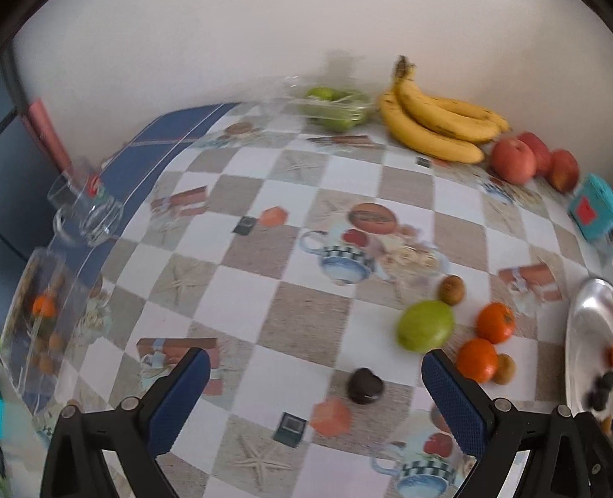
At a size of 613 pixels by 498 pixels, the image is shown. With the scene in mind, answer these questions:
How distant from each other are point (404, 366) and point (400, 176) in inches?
8.55

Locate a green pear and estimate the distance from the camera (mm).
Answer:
(425, 326), 160 mm

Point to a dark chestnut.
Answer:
(364, 386)

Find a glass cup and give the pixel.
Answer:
[87, 210]

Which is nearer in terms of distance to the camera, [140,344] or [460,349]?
[460,349]

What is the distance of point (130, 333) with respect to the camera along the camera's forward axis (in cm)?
20.8

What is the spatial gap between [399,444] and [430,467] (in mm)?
35

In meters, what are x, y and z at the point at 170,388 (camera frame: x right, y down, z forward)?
(-0.047, 0.046, 0.069)

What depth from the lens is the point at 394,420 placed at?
150mm

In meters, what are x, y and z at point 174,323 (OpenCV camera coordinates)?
(-0.125, 0.067, 0.211)

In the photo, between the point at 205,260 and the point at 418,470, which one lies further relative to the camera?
the point at 205,260

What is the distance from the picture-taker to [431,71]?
31.9cm

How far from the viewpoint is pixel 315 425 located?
154 mm

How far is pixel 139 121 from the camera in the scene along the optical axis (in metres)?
0.578

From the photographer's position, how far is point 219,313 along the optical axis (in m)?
0.214

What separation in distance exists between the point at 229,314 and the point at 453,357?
19.7 cm

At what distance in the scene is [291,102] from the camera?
331mm

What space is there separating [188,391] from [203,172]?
1.029 feet

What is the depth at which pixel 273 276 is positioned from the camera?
0.759 feet

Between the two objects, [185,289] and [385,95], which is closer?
[185,289]

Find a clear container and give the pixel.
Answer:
(39, 314)
